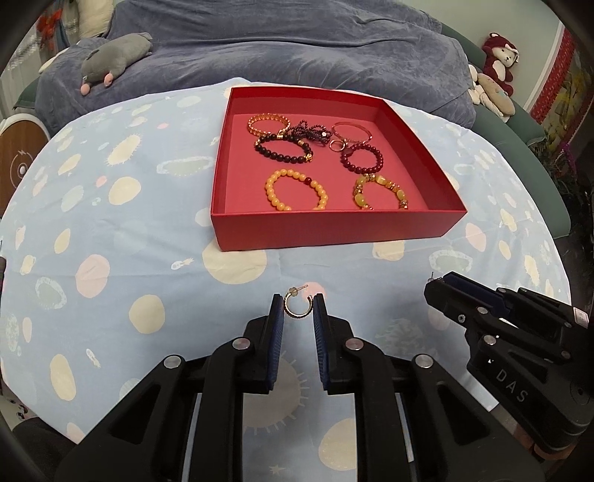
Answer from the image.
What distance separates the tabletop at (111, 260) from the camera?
16.3 cm

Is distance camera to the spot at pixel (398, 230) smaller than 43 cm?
yes

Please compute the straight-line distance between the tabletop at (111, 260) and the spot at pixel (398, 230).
27.4 cm

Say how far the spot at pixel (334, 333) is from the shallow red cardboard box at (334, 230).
10.5 cm

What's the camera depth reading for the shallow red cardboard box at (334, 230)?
18.1 cm

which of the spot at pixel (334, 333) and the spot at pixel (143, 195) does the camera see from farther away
the spot at pixel (143, 195)

